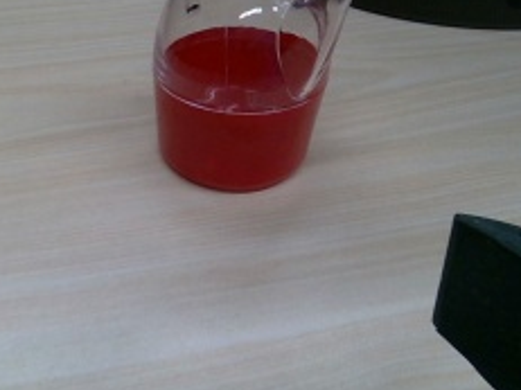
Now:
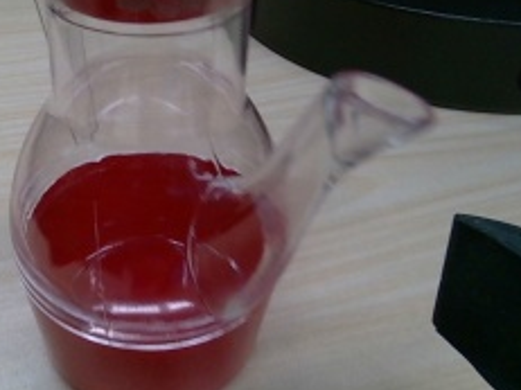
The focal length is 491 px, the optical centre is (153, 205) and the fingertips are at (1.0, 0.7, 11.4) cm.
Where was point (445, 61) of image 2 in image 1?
out of view
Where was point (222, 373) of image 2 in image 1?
[286, 159]
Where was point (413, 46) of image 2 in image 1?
out of view
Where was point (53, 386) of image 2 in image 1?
[169, 179]
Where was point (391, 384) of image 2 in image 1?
[401, 179]
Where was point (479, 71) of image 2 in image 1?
out of view
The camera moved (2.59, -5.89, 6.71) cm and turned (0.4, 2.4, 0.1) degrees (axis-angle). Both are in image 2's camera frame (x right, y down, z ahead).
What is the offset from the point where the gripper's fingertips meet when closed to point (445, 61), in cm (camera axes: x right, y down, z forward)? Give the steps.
Same point in image 1: out of view, so can't triangulate
Depth by eye ~ 21.4 cm
Right of the camera = (x - centre x) * depth / focal length = (445 - 153) * 21.4 / 491 = 12.7 cm
Down from the camera = (y - centre y) * depth / focal length = (61 - 205) * 21.4 / 491 = -6.3 cm
Offset = (right, down, depth) - fingertips = (12.7, -6.3, 21.4) - (1.0, 0.7, 11.4) = (11.7, -7.0, 10.0) cm
If I closed now, would that point be between the fingertips? no
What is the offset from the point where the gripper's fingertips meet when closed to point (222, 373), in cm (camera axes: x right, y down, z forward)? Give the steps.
Same point in image 1: (286, 159)
Lens distortion: small
Without the rotation = (286, 159) rotated by (-0.4, -2.4, -0.1) degrees = (264, 163)
Shift in y = 163 - 373 = -210 px
Pixels from centre = 163 - 205 = -42 px
Depth = (focal length * move down - pixels from centre * move ahead) / shift = (491 * (-5.89) - (-42) * 6.71) / (-210) = (-2891.99 - (-281.82)) / (-210) = -2610.17 / (-210) = 12.4 cm
Right of the camera = (x - centre x) * depth / focal length = (222 - 153) * 12.4 / 491 = 1.7 cm
Down from the camera = (y - centre y) * depth / focal length = (373 - 205) * 12.4 / 491 = 4.2 cm
Offset = (right, down, depth) - fingertips = (1.7, 4.2, 12.4) - (1.0, 0.7, 11.4) = (0.7, 3.5, 1.0) cm
If I closed now, would that point be between the fingertips? no
